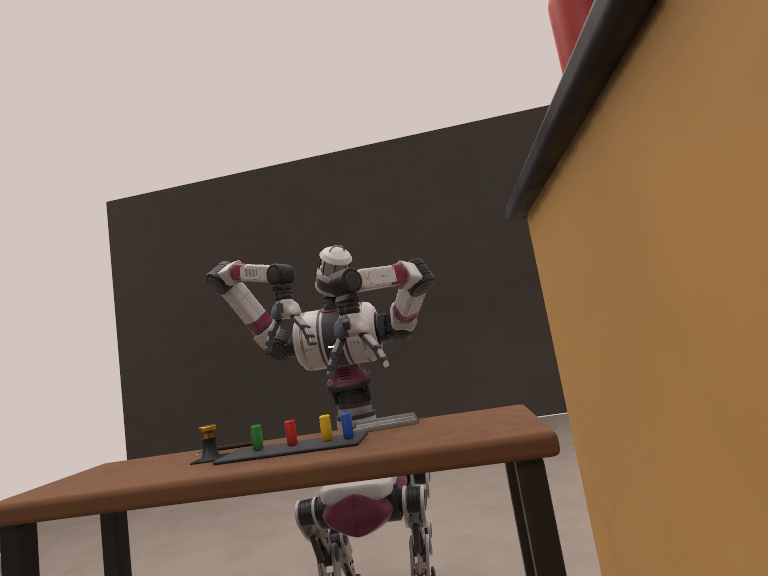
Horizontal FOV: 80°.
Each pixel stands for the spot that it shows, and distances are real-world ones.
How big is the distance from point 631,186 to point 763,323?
0.130 meters

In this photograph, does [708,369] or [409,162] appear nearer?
[708,369]

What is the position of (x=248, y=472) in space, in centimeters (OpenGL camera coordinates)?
(-28.7, -39.0, -96.9)

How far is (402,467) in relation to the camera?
3.012 feet

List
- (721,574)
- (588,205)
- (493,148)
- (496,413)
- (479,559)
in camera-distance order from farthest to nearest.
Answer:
(493,148) → (479,559) → (496,413) → (588,205) → (721,574)

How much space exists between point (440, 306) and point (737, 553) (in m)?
5.241

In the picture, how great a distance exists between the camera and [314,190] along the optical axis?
19.226 ft

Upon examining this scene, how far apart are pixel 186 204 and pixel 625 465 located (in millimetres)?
6486

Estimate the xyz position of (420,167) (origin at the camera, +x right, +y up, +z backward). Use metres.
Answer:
(0.454, 1.498, -5.694)

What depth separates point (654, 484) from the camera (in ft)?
1.144

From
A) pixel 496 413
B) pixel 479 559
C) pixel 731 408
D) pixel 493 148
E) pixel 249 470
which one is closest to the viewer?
pixel 731 408

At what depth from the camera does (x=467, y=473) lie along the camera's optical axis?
3.448 meters

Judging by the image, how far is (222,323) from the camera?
5837 mm

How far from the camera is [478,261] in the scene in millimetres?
5463

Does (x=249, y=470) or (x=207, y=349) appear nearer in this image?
(x=249, y=470)

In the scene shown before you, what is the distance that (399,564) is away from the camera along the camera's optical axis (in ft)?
7.131

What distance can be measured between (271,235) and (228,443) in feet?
8.677

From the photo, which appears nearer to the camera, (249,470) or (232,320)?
(249,470)

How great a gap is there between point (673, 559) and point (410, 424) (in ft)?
2.956

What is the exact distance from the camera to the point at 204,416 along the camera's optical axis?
573.4cm

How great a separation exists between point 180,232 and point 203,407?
2297 mm

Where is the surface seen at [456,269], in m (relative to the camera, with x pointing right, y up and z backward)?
(0.869, 0.222, -5.490)

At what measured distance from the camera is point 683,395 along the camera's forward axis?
0.278m
